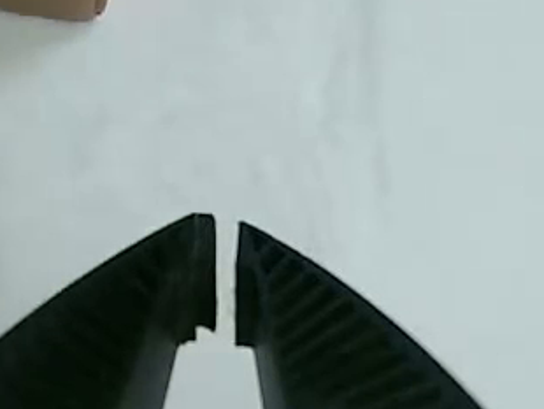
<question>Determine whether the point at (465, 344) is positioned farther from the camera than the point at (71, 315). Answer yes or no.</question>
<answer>yes</answer>
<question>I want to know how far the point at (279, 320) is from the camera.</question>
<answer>~11.5 cm</answer>
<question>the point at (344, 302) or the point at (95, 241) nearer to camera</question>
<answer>the point at (344, 302)</answer>
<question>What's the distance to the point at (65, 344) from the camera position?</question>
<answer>~10.4 cm</answer>
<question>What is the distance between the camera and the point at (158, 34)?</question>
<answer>~27.5 cm</answer>
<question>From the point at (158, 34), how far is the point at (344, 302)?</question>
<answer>~18.1 cm</answer>
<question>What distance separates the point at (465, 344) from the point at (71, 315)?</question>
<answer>~17.5 cm</answer>
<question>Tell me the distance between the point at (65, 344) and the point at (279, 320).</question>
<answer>~3.0 cm</answer>
